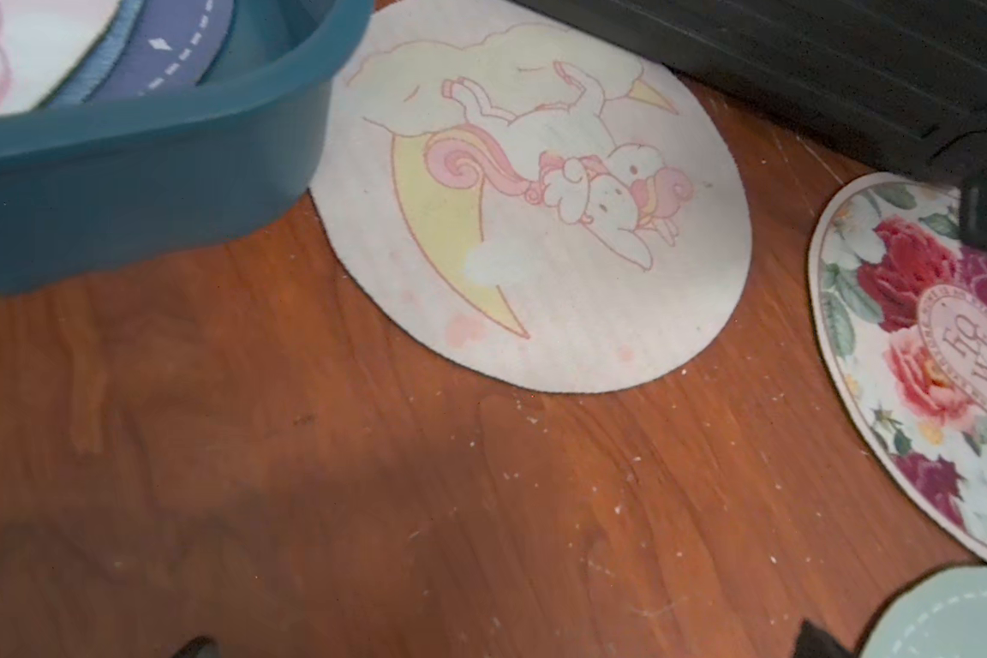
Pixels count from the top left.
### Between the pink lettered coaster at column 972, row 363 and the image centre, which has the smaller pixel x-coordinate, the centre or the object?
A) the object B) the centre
B) the centre

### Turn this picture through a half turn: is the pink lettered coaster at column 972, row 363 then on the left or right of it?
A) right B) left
B) left

